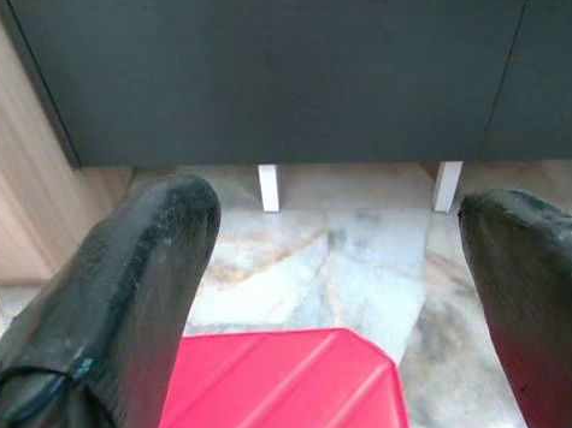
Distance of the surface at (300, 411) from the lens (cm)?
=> About 36.1 cm
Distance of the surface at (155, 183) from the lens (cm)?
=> About 8.8 cm
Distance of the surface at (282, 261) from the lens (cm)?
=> About 104.5 cm
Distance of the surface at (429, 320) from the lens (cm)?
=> About 91.8 cm
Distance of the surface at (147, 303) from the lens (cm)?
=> About 6.6 cm
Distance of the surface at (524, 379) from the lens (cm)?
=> About 7.7 cm
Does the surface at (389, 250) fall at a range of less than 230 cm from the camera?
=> Yes
